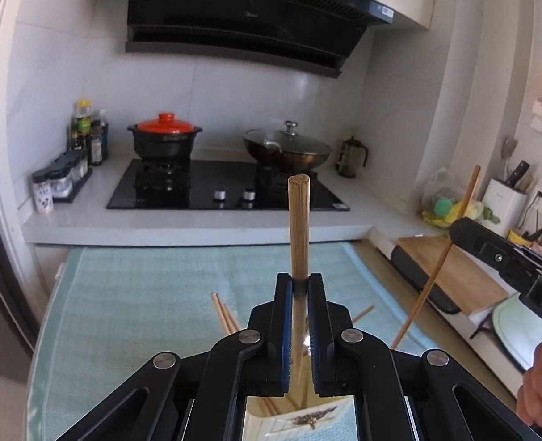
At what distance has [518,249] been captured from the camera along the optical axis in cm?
11.3

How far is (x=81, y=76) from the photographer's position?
784 mm

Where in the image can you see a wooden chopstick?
(298, 223)

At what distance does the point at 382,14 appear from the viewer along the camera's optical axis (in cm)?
67.6

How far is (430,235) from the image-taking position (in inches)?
31.89

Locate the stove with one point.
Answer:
(228,190)

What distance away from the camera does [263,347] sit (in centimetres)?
7.9

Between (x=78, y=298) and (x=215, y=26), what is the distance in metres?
0.90

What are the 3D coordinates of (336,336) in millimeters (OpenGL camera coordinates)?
(20, -37, -79)

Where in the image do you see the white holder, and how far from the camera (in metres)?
(299, 423), 0.259 metres

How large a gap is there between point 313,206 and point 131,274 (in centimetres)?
56.9

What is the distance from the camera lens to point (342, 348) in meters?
0.07

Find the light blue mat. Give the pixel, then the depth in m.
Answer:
[143,309], 0.474 m

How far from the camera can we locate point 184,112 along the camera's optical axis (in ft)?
3.36

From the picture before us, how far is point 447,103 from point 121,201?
1.10 metres

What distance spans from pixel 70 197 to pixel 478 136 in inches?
54.09

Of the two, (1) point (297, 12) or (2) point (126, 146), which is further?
(2) point (126, 146)

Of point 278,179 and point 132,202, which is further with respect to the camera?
point 278,179

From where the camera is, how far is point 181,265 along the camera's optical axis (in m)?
0.60

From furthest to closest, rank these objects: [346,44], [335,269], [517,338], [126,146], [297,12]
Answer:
1. [126,146]
2. [346,44]
3. [297,12]
4. [335,269]
5. [517,338]

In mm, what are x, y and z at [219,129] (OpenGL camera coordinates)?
(-221, 381, -1104)
